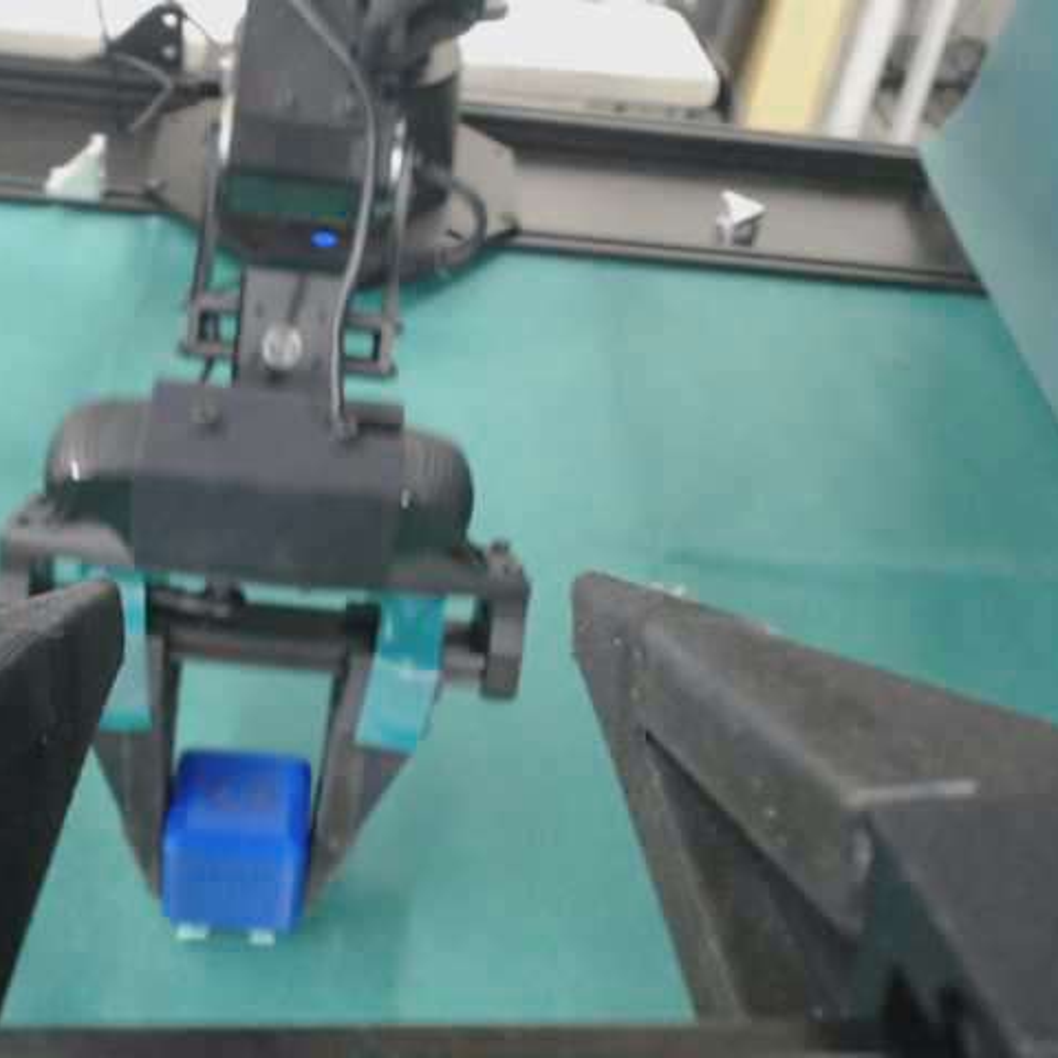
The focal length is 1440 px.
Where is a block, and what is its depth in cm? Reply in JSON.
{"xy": [236, 836], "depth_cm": 35.5}
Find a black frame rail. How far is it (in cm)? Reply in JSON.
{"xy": [735, 190], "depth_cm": 82.7}
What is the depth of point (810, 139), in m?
0.854
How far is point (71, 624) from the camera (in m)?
0.138
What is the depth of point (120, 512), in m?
0.296
